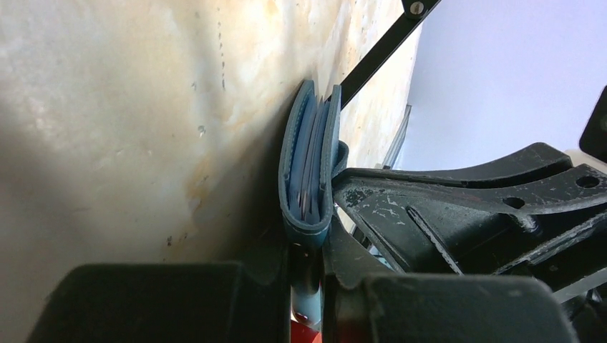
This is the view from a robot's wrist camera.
Given the point at (34, 224) and the point at (205, 46), return the one closer to the camera.
Pretty sure it's the point at (34, 224).

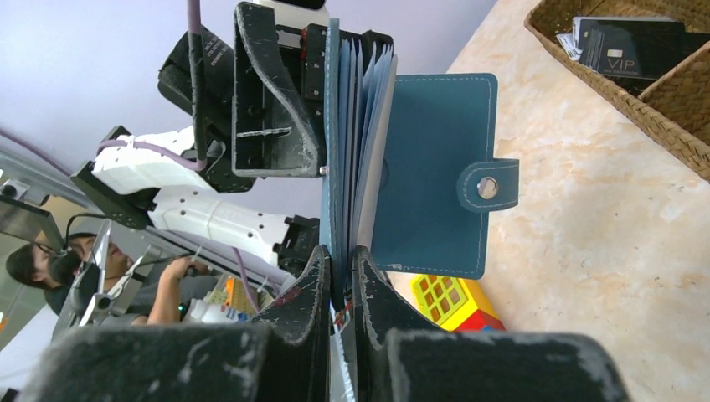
Given the point at (288, 163) and the point at (284, 252), return the one closer to the camera.
Pretty sure it's the point at (288, 163).

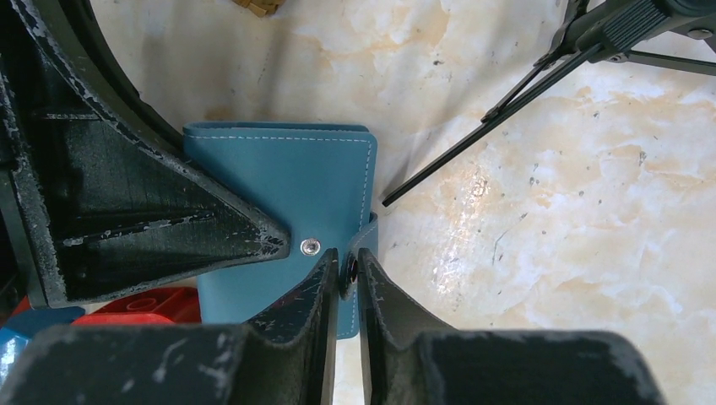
Given the point at (528, 94) and the point at (138, 23), return the one closer to the camera.
Pretty sure it's the point at (528, 94).

